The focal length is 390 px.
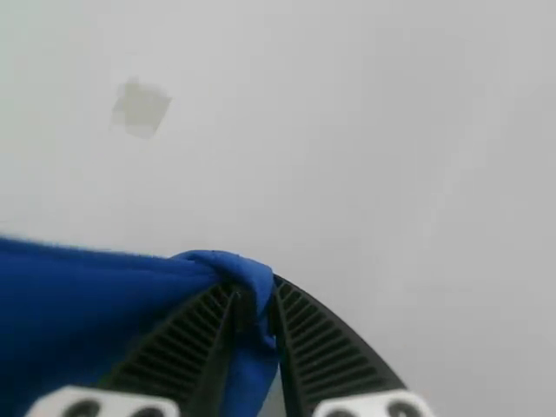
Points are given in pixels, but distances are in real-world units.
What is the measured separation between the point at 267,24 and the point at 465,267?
1.709 feet

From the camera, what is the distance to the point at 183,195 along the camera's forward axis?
0.574 metres

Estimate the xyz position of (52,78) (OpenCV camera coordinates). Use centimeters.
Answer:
(-28.3, -15.8, 47.5)

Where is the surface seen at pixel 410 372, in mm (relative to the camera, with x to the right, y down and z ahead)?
(238, 313, 754)

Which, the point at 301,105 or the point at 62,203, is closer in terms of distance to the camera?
the point at 62,203

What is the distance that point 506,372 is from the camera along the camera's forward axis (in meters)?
0.660

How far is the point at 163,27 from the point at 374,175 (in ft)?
1.279

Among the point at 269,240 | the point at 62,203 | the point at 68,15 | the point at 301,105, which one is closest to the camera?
the point at 68,15

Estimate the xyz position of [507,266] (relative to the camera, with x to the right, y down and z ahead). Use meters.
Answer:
(0.372, 0.096, 0.661)

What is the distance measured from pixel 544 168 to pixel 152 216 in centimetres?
61.8

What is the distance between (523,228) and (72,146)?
2.264 ft

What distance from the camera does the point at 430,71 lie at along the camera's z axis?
62.0 centimetres

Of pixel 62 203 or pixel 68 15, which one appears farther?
pixel 62 203

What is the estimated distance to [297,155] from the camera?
0.610 m

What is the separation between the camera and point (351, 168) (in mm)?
648

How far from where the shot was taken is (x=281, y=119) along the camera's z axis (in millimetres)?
583

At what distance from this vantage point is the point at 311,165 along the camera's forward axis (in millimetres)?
624

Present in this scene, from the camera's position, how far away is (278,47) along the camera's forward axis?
1.787 ft

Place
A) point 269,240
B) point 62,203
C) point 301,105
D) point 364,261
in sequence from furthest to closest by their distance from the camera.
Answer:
1. point 364,261
2. point 269,240
3. point 301,105
4. point 62,203

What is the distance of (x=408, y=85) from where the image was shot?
2.035 ft

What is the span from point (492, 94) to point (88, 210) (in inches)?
25.79

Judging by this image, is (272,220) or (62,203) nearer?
(62,203)

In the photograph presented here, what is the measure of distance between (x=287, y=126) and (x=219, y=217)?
0.174 metres
